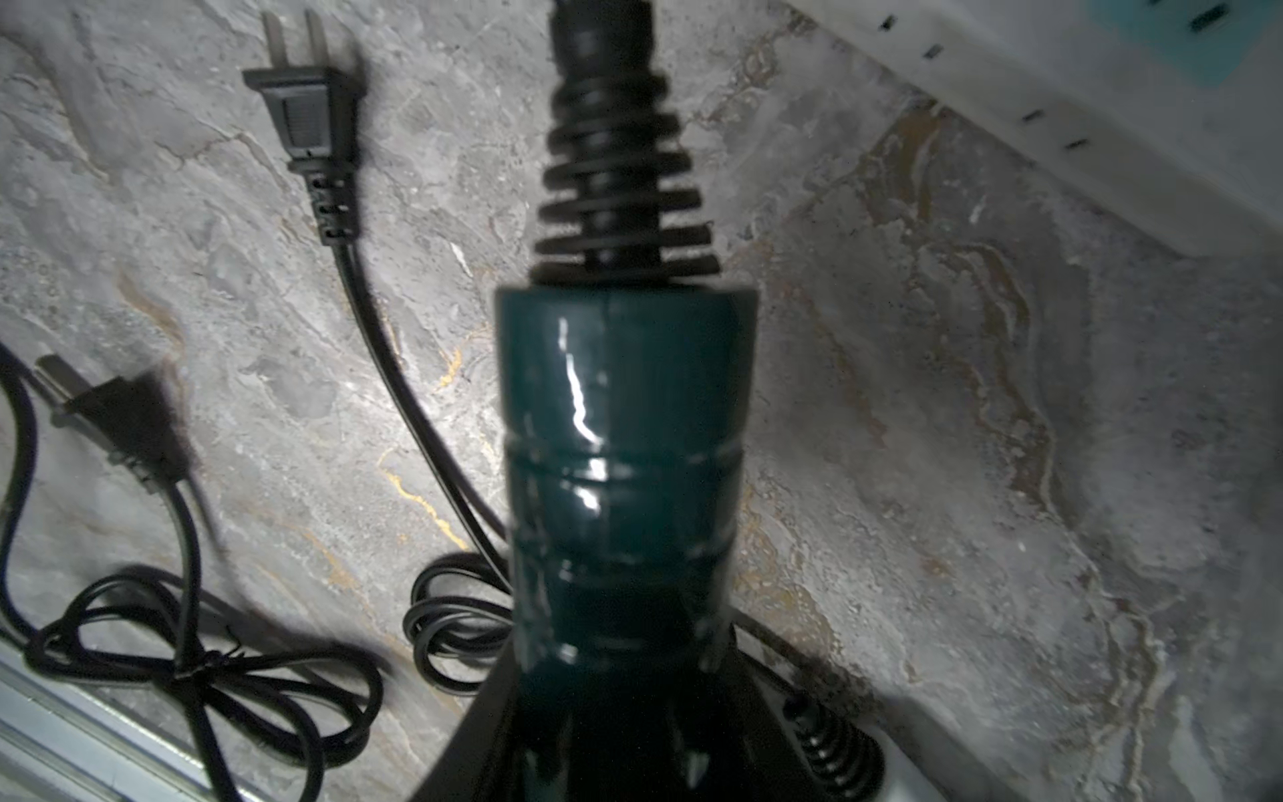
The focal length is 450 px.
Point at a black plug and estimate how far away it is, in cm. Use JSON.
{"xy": [309, 95], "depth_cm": 13.1}
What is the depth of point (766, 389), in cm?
14.8
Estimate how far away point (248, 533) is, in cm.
17.6
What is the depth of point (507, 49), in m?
0.136
